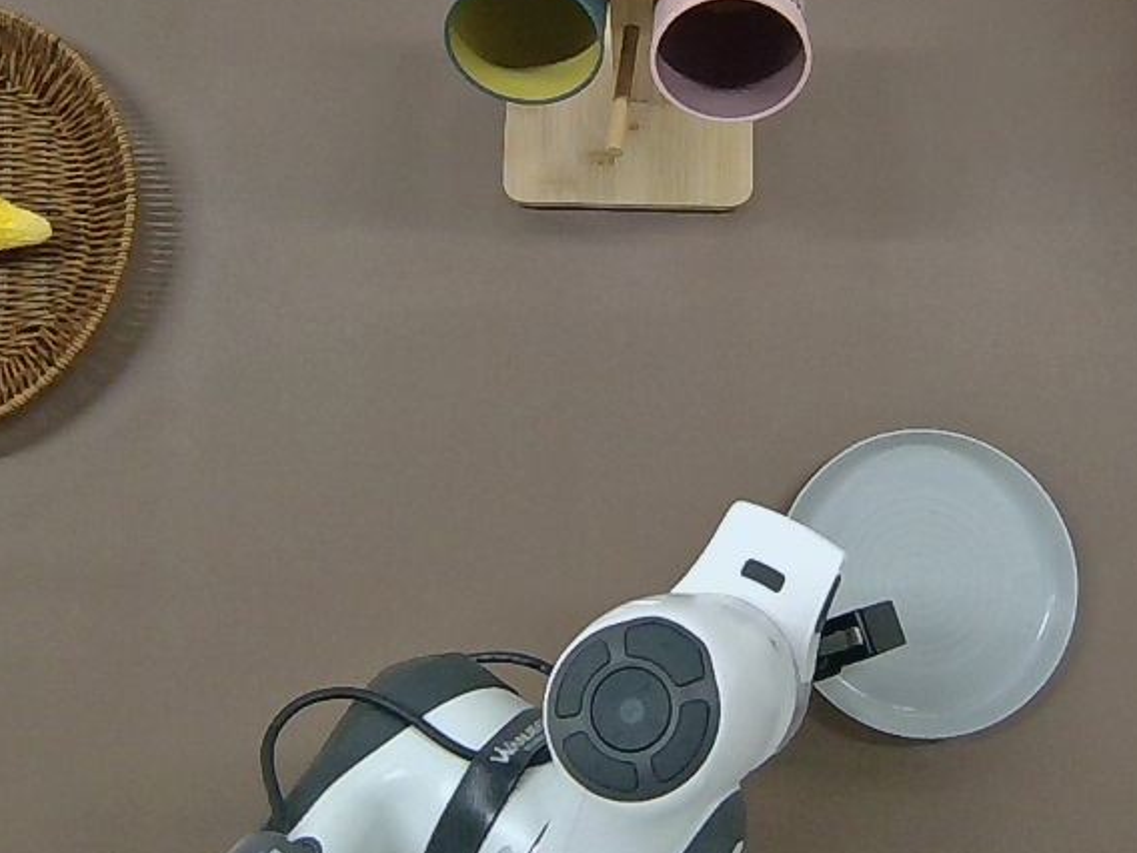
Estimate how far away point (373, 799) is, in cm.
57.6
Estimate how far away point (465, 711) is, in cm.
60.6
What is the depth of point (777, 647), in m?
0.644
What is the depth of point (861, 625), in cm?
76.0
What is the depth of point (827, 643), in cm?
76.6
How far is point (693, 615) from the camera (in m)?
0.567
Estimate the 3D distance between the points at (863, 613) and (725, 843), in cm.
21.4
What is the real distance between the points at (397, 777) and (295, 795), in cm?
4.2
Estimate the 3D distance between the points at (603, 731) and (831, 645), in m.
0.255
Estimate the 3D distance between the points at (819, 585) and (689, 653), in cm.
14.6
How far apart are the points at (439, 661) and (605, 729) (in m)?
0.122
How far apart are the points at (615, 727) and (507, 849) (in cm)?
8.4
